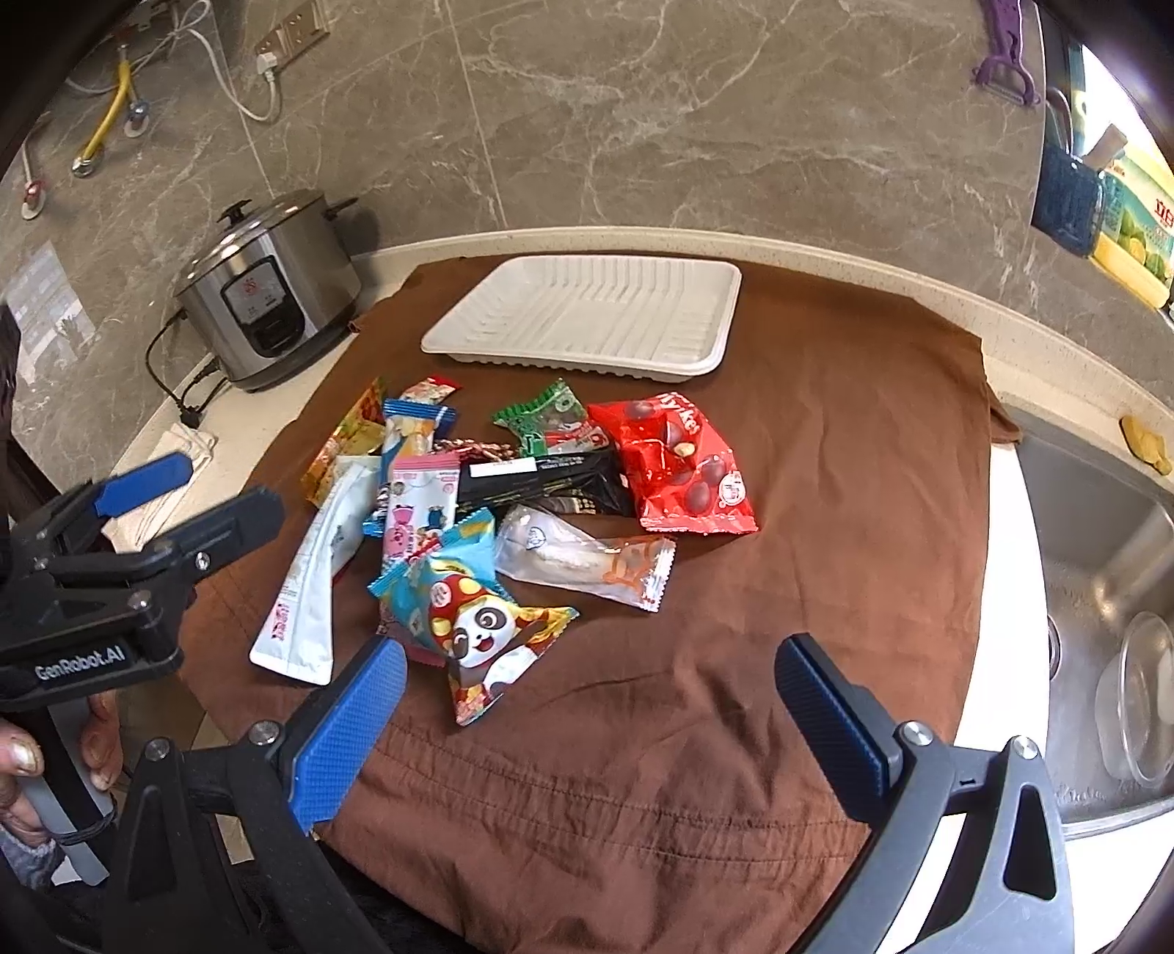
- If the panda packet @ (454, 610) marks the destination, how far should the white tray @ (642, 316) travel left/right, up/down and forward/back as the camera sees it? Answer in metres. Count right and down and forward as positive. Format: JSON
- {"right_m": -0.116, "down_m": 0.234, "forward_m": -0.204}
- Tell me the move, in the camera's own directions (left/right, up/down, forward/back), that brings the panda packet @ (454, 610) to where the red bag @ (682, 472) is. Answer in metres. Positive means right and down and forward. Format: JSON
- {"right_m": 0.117, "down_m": -0.069, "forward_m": 0.043}
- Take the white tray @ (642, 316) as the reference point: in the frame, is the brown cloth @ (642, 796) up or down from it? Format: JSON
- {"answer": "down"}
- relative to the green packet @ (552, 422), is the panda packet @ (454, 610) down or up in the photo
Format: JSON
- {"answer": "down"}
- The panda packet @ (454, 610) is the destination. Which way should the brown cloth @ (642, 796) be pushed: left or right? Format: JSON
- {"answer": "left"}
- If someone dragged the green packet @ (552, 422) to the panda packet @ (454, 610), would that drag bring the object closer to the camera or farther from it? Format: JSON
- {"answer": "closer"}
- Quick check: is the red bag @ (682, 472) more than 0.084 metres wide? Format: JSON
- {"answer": false}
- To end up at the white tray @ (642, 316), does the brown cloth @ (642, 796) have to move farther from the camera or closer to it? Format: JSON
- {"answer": "farther"}
